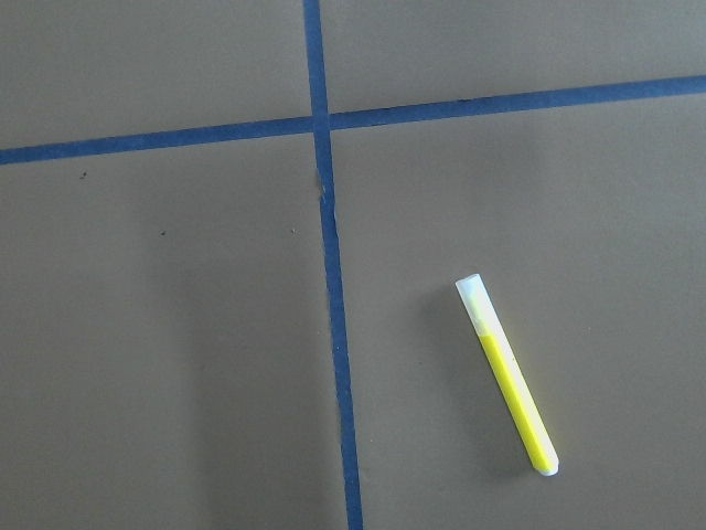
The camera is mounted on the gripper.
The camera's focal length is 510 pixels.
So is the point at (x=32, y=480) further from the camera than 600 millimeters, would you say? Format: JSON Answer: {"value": false}
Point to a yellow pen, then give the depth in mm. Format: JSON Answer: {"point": [507, 374], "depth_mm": 316}
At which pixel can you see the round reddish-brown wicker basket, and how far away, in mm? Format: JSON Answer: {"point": null, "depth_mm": null}
